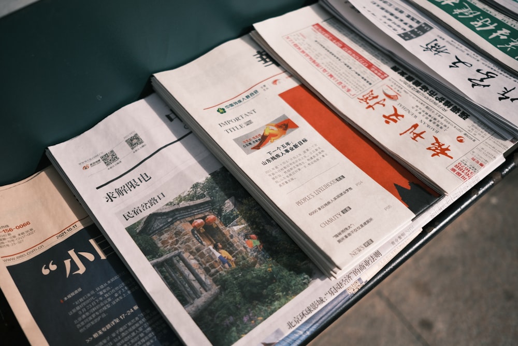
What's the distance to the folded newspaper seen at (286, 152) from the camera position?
Approx. 27.2 in.

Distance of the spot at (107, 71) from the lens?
Approx. 27.1 in.

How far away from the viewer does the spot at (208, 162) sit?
Approx. 27.8 in.

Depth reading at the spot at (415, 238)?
Approx. 26.6 in.

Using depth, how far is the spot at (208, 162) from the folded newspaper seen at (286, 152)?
Approx. 4.1 in.

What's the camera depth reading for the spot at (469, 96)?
Approx. 28.8 in.

